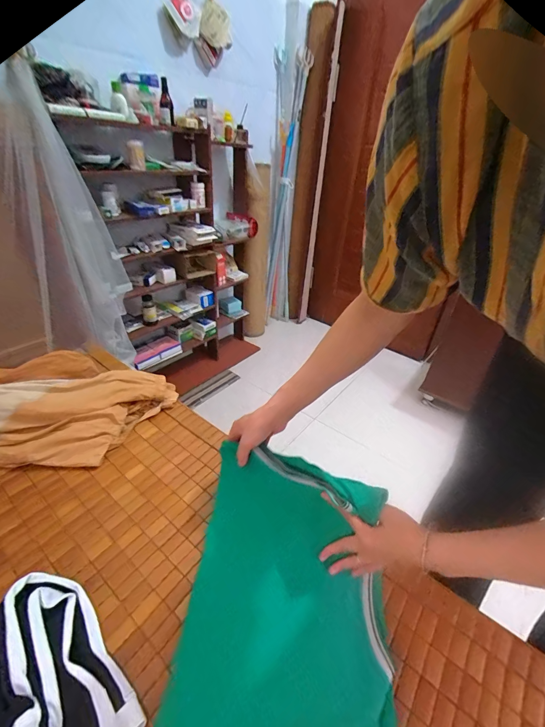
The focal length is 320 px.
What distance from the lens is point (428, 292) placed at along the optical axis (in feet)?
1.126

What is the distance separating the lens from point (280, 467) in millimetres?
510

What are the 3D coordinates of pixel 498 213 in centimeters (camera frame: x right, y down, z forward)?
(16.6, -11.0, 23.4)

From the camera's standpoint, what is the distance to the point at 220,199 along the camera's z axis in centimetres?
143.4

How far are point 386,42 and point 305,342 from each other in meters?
1.614

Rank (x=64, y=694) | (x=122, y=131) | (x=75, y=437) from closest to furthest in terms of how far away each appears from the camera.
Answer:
(x=64, y=694)
(x=75, y=437)
(x=122, y=131)

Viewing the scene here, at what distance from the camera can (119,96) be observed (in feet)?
3.278

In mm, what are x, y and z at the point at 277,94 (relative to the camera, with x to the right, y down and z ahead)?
(21, -1213, 1440)

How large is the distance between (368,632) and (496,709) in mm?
159

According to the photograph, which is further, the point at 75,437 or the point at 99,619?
the point at 75,437

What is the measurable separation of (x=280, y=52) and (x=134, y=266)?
1.149 metres

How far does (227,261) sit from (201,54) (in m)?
0.735

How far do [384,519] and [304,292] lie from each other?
1.800 meters

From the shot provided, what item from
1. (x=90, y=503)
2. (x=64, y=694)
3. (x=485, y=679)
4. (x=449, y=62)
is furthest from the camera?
(x=90, y=503)

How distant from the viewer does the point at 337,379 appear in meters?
0.502

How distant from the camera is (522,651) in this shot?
16.70 inches

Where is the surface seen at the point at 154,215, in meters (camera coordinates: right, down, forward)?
(-0.414, -0.518, 1.117)

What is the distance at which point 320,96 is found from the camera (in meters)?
1.495

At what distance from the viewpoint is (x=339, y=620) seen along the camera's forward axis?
1.428 feet

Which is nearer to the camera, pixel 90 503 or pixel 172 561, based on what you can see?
pixel 172 561

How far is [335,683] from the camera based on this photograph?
0.383 metres

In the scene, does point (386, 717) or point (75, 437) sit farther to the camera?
point (75, 437)

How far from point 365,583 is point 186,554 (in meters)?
0.277
